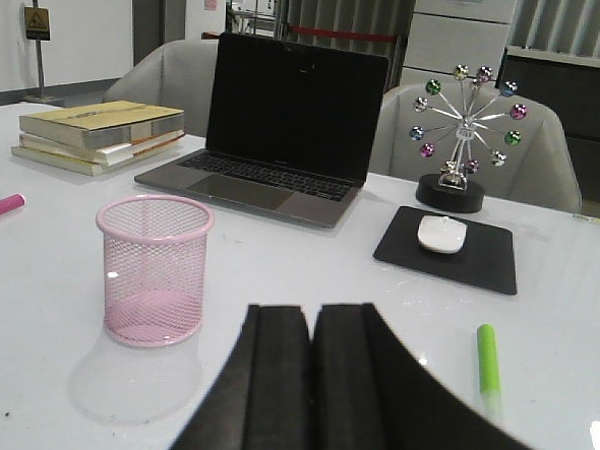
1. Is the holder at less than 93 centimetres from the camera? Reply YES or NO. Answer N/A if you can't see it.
YES
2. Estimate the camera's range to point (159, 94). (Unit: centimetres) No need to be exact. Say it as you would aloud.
one hundred twenty-seven centimetres
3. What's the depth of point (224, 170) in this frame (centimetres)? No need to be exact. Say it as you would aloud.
eighty centimetres
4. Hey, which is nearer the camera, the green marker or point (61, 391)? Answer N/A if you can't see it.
point (61, 391)
